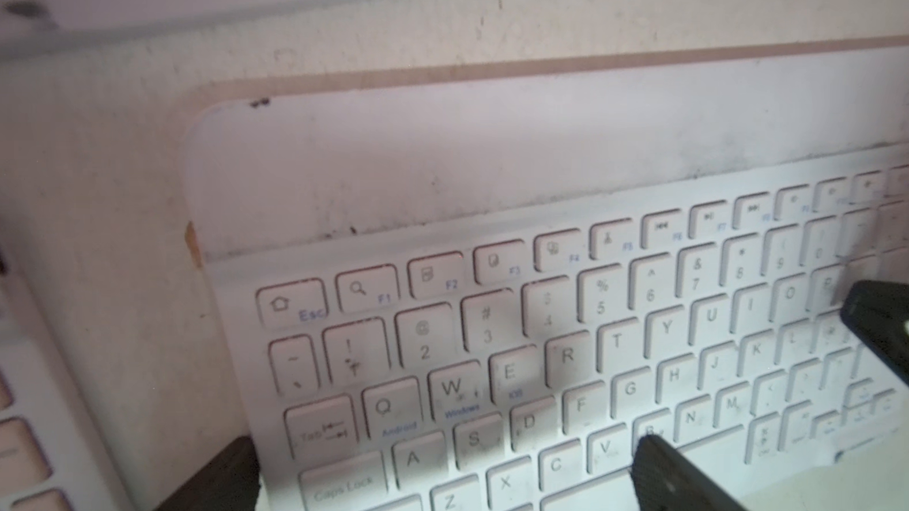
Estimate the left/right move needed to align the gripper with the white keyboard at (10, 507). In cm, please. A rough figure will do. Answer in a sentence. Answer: It comes to 9 cm left.
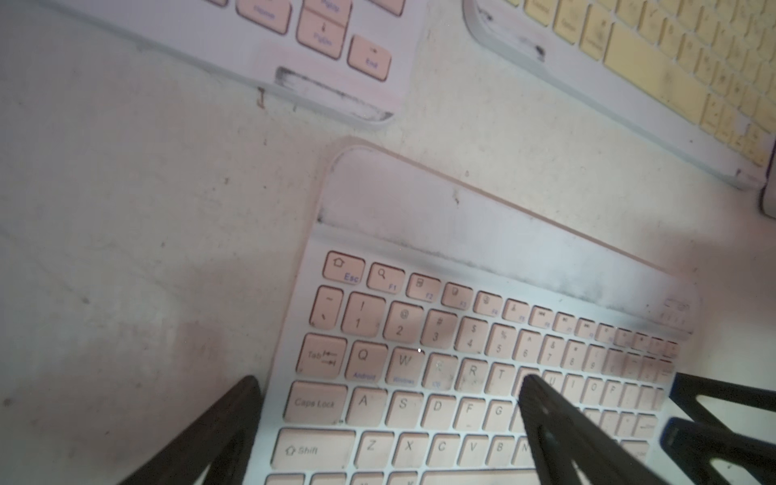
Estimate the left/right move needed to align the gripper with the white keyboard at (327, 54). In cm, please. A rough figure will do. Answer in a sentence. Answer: It comes to 2 cm left.
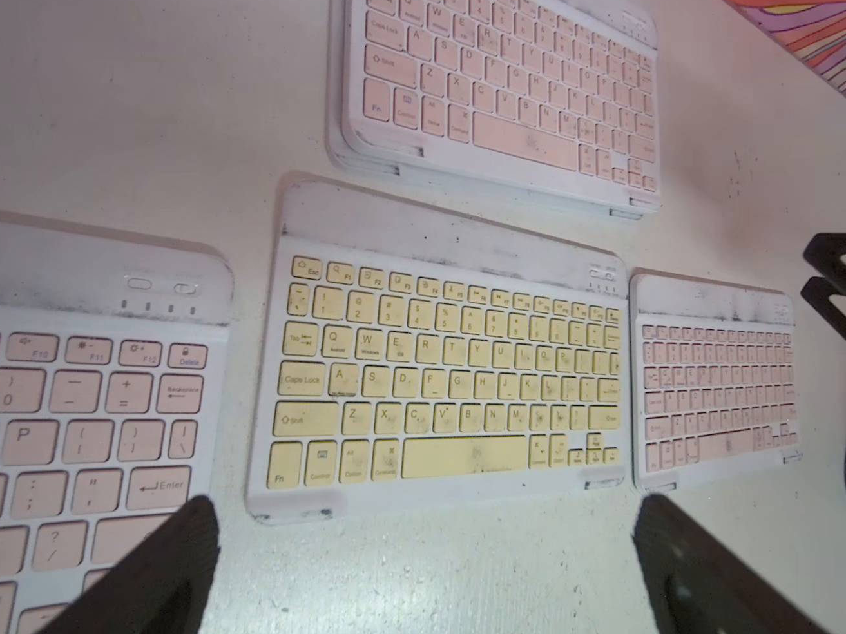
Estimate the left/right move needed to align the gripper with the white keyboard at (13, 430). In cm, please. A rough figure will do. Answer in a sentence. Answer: It comes to 15 cm left.
